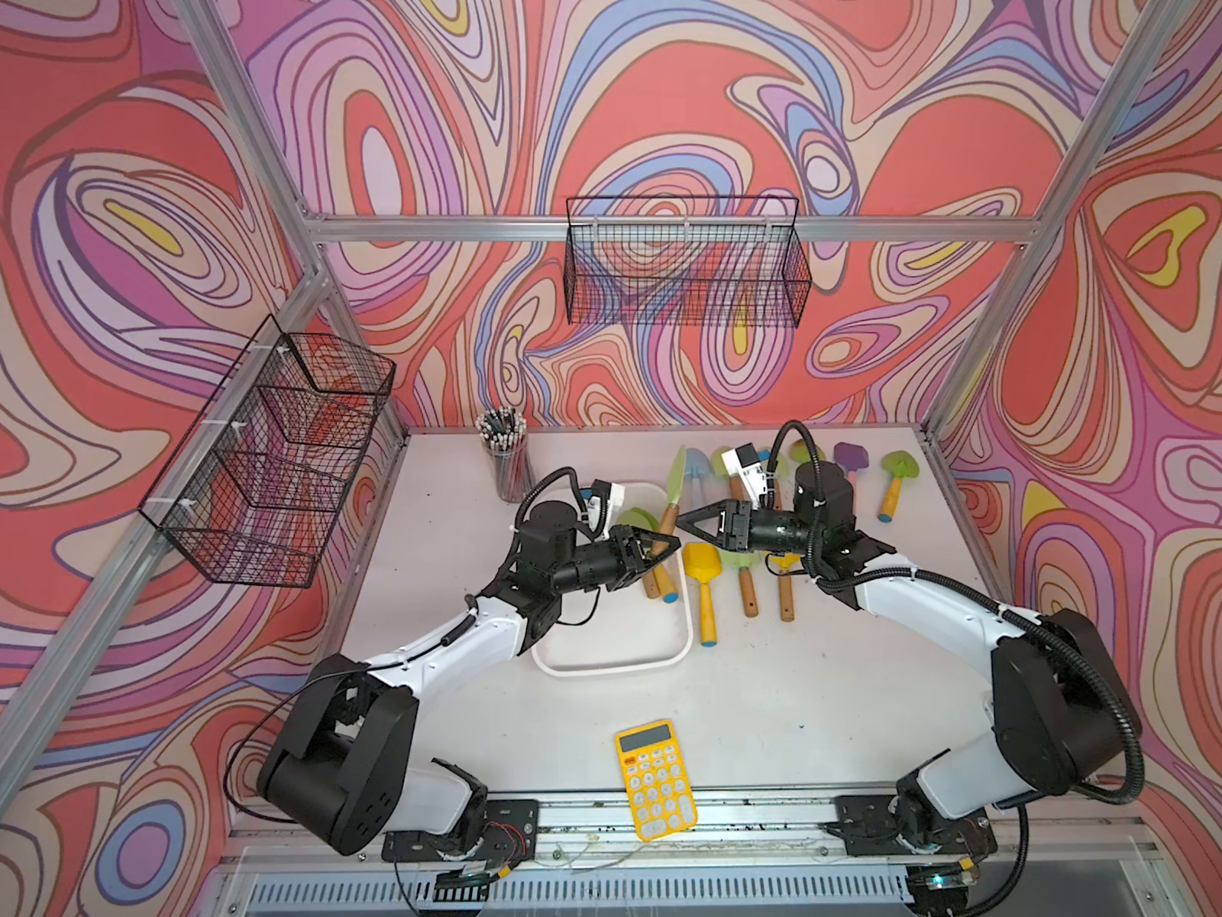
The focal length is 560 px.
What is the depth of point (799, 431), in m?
0.65
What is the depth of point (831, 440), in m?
1.21
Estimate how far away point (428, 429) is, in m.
1.26
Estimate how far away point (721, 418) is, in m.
1.26
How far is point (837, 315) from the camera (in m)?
1.06
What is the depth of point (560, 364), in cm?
113.9
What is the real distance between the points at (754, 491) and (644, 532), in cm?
15.9
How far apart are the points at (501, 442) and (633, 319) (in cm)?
34.5
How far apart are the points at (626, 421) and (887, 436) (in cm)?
58.3
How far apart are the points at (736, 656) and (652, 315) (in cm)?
63.8
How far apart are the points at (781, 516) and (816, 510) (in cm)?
8.1
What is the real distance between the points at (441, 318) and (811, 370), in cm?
73.9
